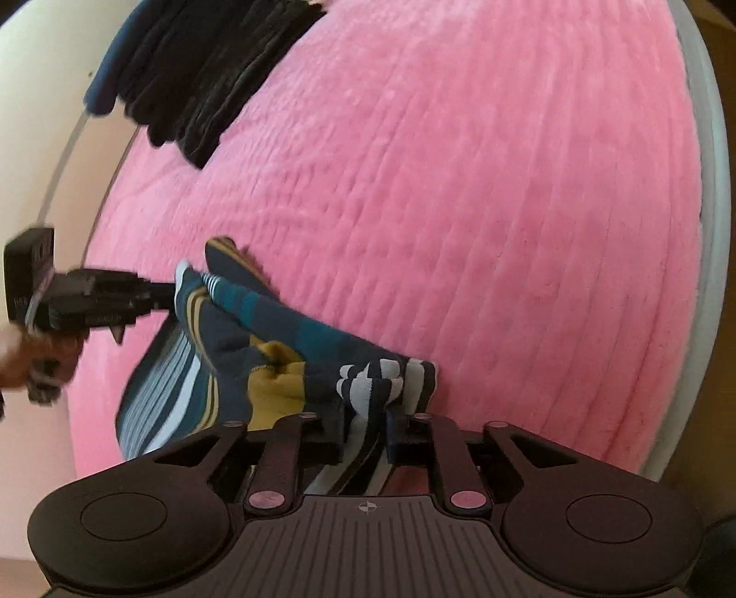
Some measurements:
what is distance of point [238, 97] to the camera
405 mm
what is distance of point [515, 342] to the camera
155 mm
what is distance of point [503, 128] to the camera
180 mm
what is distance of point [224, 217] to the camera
357 mm
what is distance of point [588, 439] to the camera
124 mm
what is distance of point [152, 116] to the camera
390 mm
